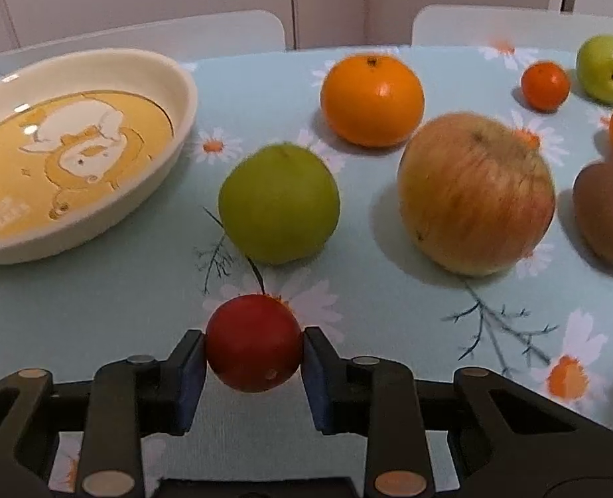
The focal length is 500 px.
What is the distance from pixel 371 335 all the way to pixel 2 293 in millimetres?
182

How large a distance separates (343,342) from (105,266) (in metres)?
0.12

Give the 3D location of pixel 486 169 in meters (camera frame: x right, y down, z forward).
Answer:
(0.070, -0.030, 0.182)

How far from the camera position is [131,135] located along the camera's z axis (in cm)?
29.3

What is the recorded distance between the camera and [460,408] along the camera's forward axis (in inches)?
3.65

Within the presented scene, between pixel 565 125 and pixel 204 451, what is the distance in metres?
0.31

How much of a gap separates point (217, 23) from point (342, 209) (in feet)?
0.64

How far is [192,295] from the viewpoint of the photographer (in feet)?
0.72

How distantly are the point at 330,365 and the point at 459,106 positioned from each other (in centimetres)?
26.2

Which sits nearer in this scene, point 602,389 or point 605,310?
point 602,389

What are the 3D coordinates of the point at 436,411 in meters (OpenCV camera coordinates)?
(0.028, 0.034, 0.097)

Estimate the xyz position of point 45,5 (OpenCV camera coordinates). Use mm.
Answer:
(-670, -637, 1050)

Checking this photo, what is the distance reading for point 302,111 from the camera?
12.48 inches

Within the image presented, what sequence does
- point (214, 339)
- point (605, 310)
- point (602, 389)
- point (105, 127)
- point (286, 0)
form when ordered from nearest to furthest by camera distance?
1. point (214, 339)
2. point (602, 389)
3. point (605, 310)
4. point (105, 127)
5. point (286, 0)

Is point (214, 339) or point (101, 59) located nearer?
point (214, 339)

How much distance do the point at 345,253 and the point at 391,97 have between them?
93mm

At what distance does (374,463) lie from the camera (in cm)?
6.9

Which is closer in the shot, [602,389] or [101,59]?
[602,389]

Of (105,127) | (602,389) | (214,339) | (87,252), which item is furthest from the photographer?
(105,127)

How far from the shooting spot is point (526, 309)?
211 mm

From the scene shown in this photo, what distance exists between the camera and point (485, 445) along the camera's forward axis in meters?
0.07

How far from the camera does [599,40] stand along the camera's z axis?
0.31 metres

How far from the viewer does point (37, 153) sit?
0.935 feet
